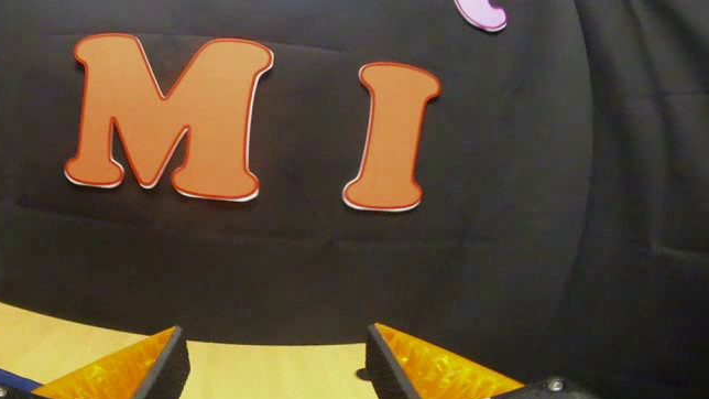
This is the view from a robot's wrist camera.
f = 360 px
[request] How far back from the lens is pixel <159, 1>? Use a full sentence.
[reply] Seen from the camera, pixel <159, 1> lies at a depth of 0.402m.
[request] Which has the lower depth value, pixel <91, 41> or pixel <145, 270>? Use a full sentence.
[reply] Weighing pixel <91, 41> against pixel <145, 270> for camera distance, the nearer is pixel <91, 41>.
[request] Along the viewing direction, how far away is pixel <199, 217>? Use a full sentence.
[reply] The depth of pixel <199, 217> is 0.538m.
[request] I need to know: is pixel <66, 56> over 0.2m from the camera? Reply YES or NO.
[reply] YES
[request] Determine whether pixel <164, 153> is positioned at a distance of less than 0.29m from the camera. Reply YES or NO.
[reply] NO
